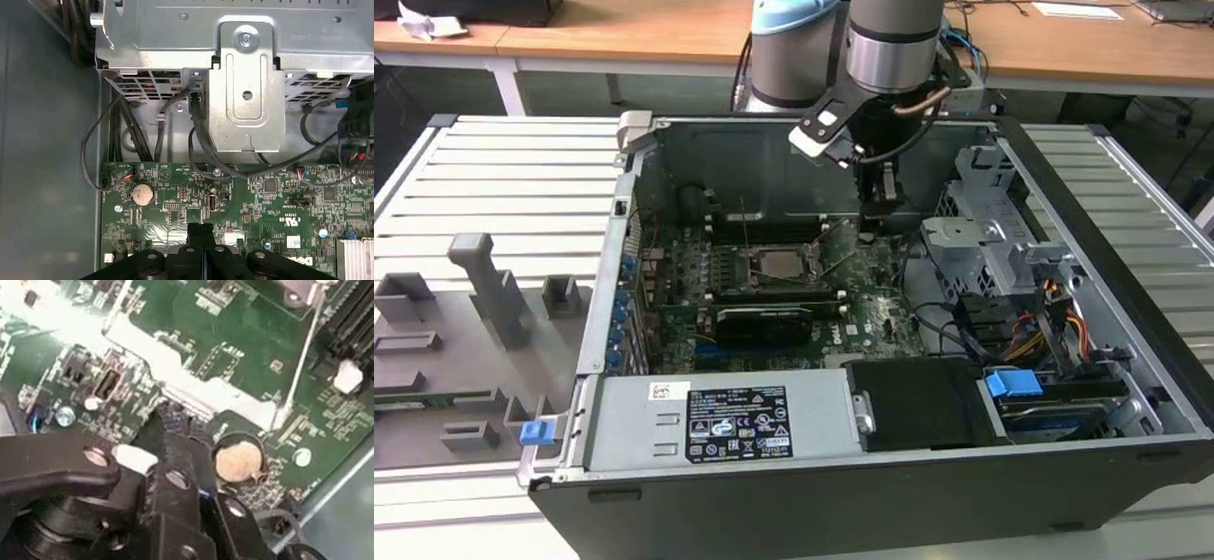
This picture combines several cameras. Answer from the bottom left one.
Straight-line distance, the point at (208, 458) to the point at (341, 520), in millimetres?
99 mm

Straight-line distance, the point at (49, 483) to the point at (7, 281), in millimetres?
120 mm

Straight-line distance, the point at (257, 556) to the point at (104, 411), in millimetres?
124 mm

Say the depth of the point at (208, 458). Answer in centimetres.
14.9 cm

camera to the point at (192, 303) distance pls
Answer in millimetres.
201 mm

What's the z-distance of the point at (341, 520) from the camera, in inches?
8.8 in

